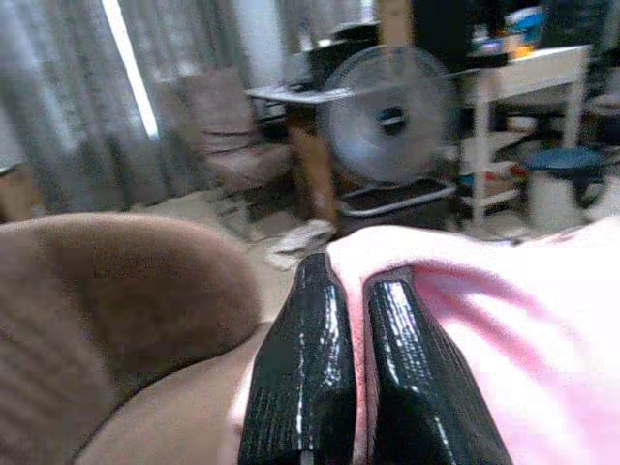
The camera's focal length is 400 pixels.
(1) Range to point (24, 232)? A rough figure will do. Tell me briefly.
Solution: I'd estimate 25in.
(2) Which of point (218, 297) and point (371, 270) is the camera farther from? Tell me briefly.
Solution: I'd go with point (218, 297).
(3) Please identify which of point (558, 411) and point (27, 344) is nearest the camera. Tell me briefly.
Solution: Point (558, 411) is closest.
(4) Does point (360, 279) lie beyond 8in of the camera? Answer yes or no.
Solution: no
(5) Point (374, 232) closer than 6.1in to the lens? Answer yes or no.
Solution: yes
(6) How far is point (218, 297) away from point (371, 270)? A rough figure will do. Tell me briefly.
Solution: 27in or so.
